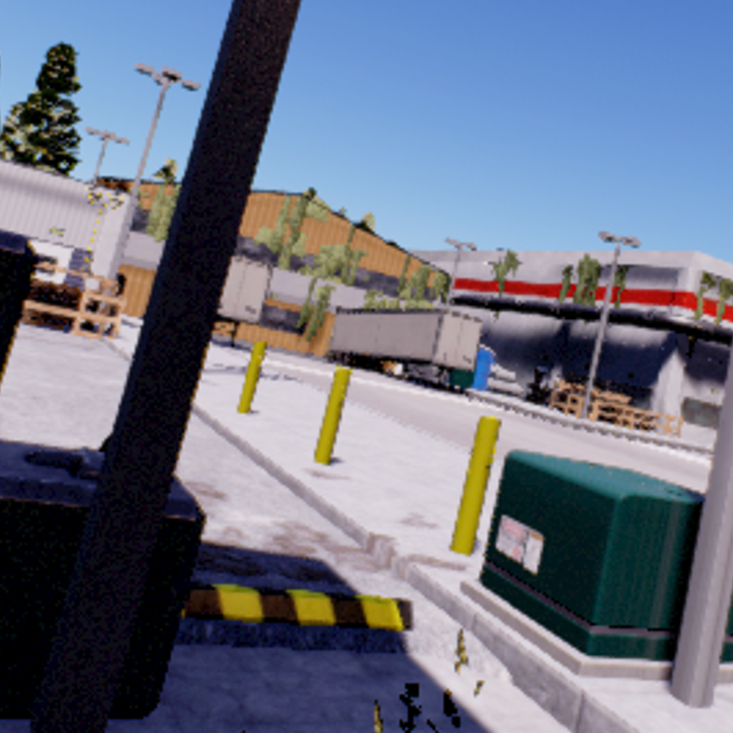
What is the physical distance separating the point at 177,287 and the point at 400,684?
2.81m

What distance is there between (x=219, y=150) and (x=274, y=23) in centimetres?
64

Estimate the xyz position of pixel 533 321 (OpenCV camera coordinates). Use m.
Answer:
(12.59, -3.56, 64.96)

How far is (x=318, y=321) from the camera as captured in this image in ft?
198

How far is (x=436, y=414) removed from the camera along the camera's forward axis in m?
29.1

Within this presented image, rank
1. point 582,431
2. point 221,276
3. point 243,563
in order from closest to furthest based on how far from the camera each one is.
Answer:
point 221,276 → point 243,563 → point 582,431

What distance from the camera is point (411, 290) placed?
62.9 metres

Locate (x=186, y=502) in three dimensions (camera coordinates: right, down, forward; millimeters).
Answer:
(-802, 593, 4369)

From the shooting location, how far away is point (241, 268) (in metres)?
42.7

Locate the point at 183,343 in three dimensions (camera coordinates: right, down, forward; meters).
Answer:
(-0.76, -0.13, 3.95)

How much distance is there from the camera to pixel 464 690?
18.1 feet

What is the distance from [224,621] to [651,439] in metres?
39.6

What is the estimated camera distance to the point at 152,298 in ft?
13.2

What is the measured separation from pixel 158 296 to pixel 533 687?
132 inches

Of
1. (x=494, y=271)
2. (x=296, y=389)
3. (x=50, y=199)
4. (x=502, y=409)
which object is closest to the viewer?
(x=296, y=389)

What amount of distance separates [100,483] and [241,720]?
1.39 metres

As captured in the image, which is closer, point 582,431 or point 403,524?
point 403,524

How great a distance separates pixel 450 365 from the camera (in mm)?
47212

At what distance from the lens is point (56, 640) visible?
4.09 m

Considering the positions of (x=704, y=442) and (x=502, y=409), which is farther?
(x=704, y=442)

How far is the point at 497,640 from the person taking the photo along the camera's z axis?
19.7ft

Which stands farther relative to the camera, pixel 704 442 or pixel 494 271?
pixel 494 271

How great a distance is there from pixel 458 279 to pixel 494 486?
65.2m
